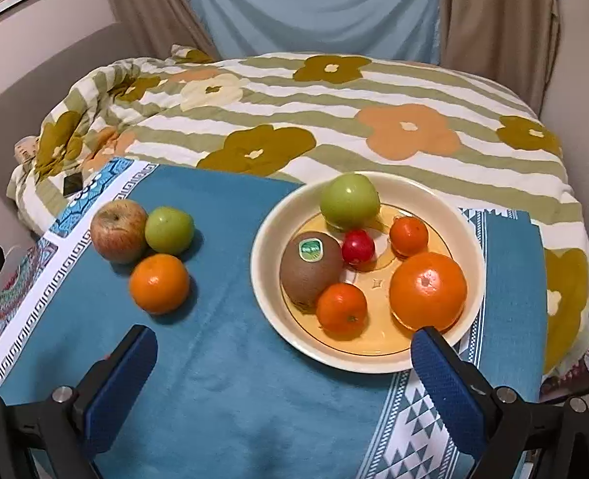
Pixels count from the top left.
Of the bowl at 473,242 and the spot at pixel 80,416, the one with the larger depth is the bowl at 473,242.
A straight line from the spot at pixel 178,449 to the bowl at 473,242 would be 12 inches long.
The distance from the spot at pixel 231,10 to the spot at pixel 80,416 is 69 inches.
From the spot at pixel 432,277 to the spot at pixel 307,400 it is 5 inches.
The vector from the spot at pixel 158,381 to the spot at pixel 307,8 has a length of 62 inches.
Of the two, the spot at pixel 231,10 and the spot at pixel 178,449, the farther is the spot at pixel 231,10.
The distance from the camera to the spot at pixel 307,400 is 8 inches.
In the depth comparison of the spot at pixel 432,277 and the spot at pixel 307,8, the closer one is the spot at pixel 432,277.
